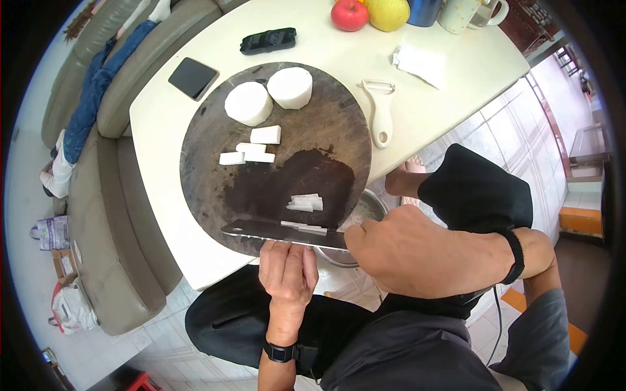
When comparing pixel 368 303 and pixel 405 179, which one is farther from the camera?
pixel 405 179

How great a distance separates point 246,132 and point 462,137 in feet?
2.923

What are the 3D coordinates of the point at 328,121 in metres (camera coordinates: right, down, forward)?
(0.024, -0.118, 0.262)

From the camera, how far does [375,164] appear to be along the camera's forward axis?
0.294 m

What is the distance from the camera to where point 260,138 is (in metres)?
0.261

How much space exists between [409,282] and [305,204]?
0.163 m

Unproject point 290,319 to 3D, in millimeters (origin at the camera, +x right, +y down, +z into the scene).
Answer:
(-32, 173, 269)

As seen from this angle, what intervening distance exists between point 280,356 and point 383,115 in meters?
0.417

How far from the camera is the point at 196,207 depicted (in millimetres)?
289

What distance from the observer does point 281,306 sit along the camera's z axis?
26.6 cm

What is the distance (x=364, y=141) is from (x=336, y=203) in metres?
0.092

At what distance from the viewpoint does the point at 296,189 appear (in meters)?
0.271

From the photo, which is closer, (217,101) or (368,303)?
(217,101)

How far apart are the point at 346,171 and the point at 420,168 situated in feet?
1.874

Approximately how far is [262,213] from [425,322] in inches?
13.51

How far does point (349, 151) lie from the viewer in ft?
0.853

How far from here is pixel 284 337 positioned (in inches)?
10.45

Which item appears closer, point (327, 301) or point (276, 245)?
point (276, 245)

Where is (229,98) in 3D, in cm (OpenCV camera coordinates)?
(-11.6, -15.1, 23.6)

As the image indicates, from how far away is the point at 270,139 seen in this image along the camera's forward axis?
0.846ft

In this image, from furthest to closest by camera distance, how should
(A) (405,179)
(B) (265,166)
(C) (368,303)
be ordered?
(A) (405,179)
(C) (368,303)
(B) (265,166)

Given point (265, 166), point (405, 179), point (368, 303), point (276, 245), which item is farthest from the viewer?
point (405, 179)

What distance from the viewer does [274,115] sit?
26.9cm
